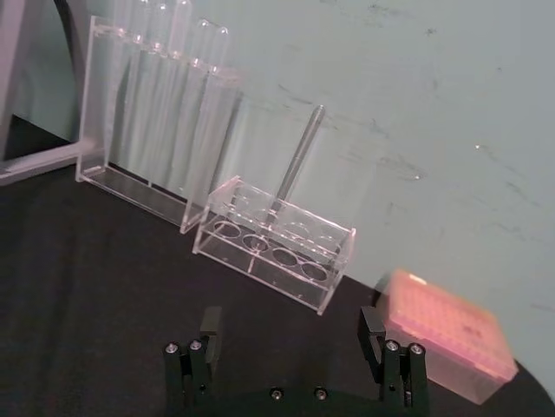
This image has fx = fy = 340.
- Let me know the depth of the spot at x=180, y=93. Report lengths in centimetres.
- The spot at x=180, y=93 sits about 41 centimetres away.
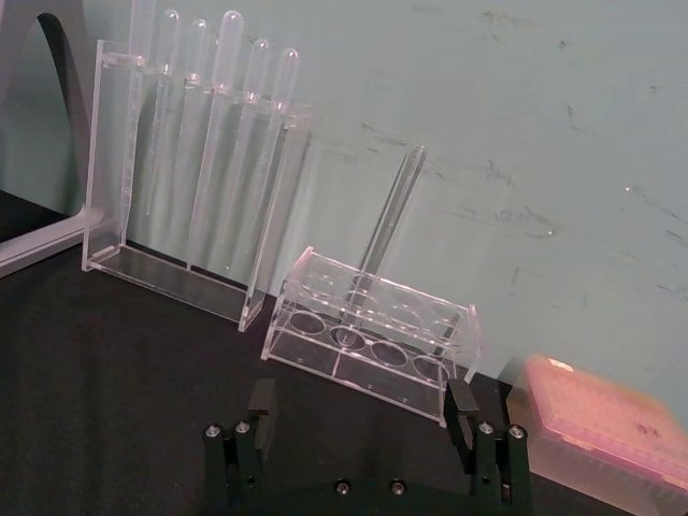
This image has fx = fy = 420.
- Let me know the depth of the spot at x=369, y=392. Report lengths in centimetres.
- The spot at x=369, y=392 sits about 33 centimetres away.
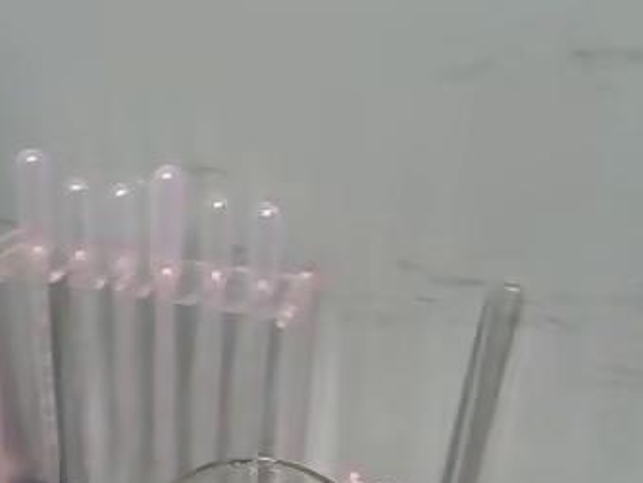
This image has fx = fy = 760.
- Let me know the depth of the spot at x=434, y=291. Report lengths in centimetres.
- The spot at x=434, y=291 sits about 38 centimetres away.
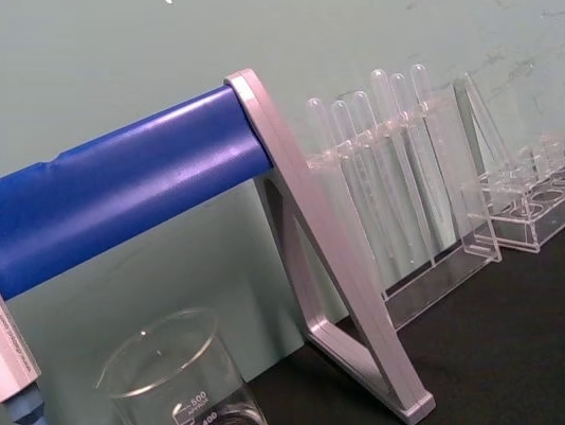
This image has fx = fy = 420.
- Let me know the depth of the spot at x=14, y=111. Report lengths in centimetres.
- The spot at x=14, y=111 sits about 33 centimetres away.
